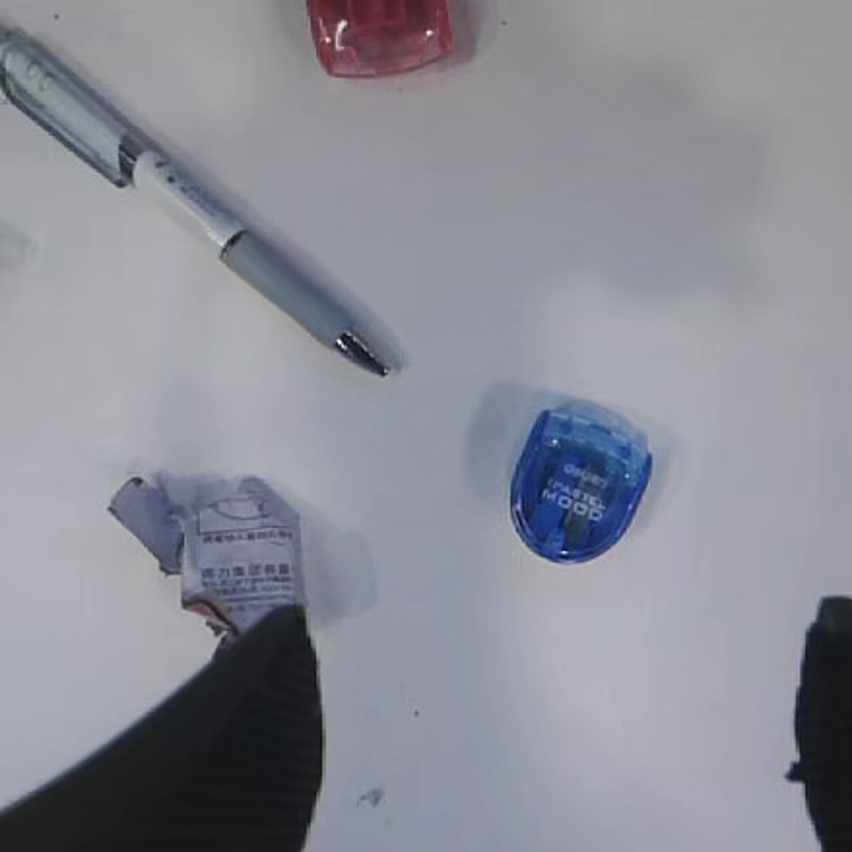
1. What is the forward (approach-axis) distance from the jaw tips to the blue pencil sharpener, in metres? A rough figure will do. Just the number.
0.14
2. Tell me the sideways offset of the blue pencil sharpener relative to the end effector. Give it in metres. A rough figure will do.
right 0.01
